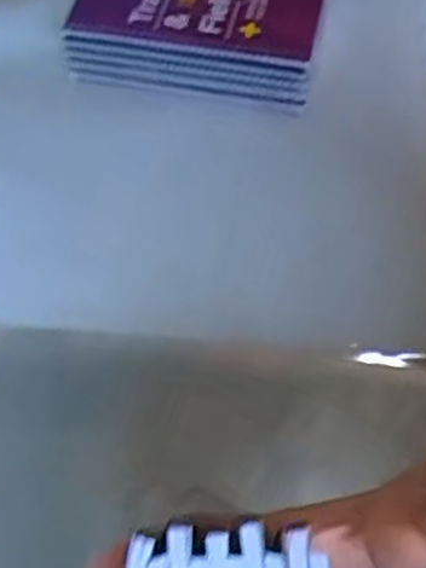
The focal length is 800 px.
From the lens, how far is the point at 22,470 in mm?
549

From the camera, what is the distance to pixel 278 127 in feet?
2.133

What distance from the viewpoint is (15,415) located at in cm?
55.4

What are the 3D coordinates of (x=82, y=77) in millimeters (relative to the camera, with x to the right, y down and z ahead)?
(-106, -169, 653)

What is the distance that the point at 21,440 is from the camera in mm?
553

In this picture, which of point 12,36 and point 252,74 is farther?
point 12,36

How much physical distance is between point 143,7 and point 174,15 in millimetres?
27

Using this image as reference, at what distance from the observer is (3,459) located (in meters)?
0.546

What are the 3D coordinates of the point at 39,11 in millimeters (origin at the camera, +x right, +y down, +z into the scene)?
(-158, -248, 722)

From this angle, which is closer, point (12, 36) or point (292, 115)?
point (292, 115)

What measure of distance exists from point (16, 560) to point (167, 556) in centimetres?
30.4

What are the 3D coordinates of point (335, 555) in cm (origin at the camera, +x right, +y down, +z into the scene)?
(4.6, 10.1, 30.6)

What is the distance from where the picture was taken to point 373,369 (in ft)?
1.669

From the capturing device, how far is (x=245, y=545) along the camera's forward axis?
0.263 m

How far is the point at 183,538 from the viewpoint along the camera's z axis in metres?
0.263

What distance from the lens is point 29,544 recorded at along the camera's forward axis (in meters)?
0.537

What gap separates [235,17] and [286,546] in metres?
0.458

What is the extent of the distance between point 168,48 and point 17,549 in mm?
374

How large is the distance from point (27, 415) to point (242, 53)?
0.307m

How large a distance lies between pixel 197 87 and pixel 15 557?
365 millimetres
